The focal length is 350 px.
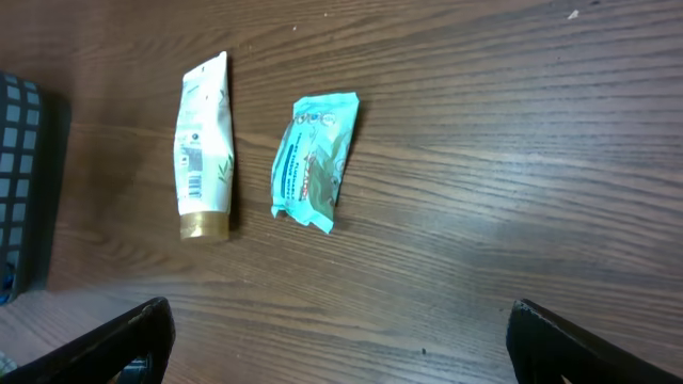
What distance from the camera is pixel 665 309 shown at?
0.223 metres

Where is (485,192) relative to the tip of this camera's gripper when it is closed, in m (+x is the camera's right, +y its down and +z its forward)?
(0.118, -0.033, 0.181)

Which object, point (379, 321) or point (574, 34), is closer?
point (574, 34)

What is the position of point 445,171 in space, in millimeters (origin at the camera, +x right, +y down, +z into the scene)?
(90, -16, 290)

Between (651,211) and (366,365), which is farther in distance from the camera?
(366,365)

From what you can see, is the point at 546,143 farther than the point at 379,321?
No

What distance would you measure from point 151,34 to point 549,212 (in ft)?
1.722

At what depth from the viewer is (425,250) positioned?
0.294 meters

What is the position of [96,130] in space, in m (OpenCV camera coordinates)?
(-0.368, -0.091, 0.522)

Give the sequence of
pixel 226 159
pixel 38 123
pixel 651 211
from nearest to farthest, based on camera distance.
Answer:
pixel 651 211 → pixel 226 159 → pixel 38 123

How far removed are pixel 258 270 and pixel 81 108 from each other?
425 millimetres

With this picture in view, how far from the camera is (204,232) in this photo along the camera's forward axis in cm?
34.5

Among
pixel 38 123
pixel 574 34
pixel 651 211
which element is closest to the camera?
pixel 651 211

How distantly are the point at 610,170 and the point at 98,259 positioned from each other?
2.021 feet

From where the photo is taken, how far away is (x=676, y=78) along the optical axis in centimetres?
22.7

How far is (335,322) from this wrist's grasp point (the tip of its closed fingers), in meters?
0.251

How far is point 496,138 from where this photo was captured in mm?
274

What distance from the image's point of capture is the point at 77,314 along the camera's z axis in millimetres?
522

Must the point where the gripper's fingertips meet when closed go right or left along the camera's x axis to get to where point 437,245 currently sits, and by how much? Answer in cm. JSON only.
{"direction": "right", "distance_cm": 8.3}

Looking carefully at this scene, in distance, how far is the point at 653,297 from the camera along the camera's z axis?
0.742ft

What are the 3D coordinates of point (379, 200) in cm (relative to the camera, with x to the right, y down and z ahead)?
(3.7, 0.9, 31.5)

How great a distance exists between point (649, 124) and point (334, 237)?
0.253 meters

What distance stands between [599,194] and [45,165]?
0.704 m

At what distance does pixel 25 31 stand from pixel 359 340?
81.4 cm

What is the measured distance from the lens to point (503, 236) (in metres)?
0.268

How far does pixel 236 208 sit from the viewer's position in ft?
1.282

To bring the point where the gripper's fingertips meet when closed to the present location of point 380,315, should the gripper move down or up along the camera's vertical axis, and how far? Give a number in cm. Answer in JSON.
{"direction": "down", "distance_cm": 7.7}
